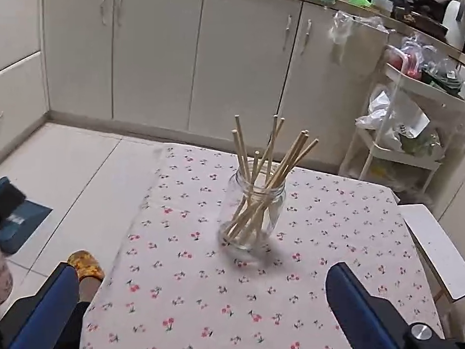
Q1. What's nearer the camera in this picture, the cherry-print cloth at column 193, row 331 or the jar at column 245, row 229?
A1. the cherry-print cloth

